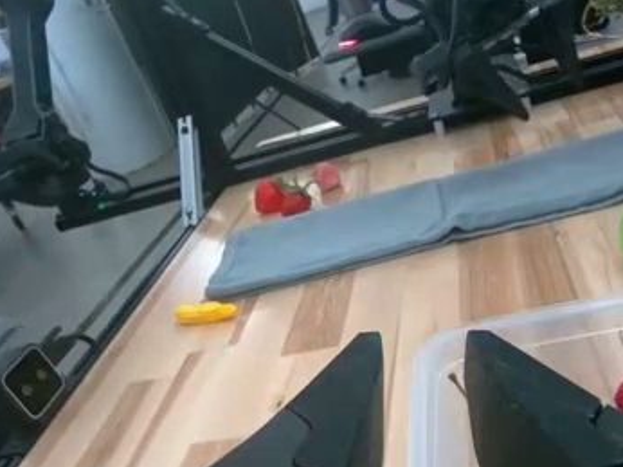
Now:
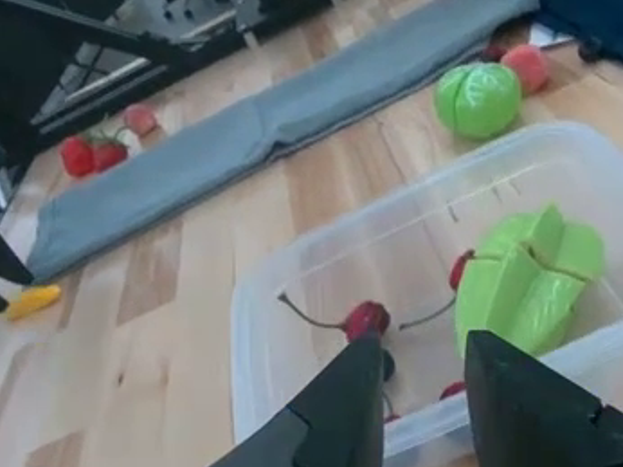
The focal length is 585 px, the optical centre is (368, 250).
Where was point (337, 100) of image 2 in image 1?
[518, 201]
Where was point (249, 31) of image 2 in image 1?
[439, 120]
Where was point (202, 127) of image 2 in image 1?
[384, 196]
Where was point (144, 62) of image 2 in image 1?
[338, 126]
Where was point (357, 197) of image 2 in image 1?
[525, 296]
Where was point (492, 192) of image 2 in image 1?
out of view
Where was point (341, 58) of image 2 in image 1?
[525, 163]
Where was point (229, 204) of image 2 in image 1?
[400, 272]
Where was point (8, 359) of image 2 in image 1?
[181, 358]
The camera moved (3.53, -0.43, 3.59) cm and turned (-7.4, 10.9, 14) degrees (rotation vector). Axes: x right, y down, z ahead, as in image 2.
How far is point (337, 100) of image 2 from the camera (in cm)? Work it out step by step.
In image 1: (518, 201)
Lens distortion: small
With the camera's turn undone = (518, 201) rotated by (7.4, -10.9, -14) degrees = (381, 105)
Parallax in x = 381 - 337 = 44 px
Pixels from centre = 381 - 368 = 13 px
Depth = (focal length × move right - pixels from centre × move ahead) / parallax = (585 × 3.53 - 13 × 3.59) / 44 = (2065.05 - 46.67) / 44 = 2018.38 / 44 = 45.9 cm
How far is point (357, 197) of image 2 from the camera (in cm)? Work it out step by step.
In image 1: (525, 296)
Lens distortion: small
With the camera's turn undone = (525, 296) rotated by (7.4, -10.9, -14) degrees = (408, 196)
Parallax in x = 408 - 357 = 51 px
Pixels from centre = 408 - 368 = 40 px
Depth = (focal length × move right - pixels from centre × move ahead) / parallax = (585 × 3.53 - 40 × 3.59) / 51 = (2065.05 - 143.6) / 51 = 1921.45 / 51 = 37.7 cm
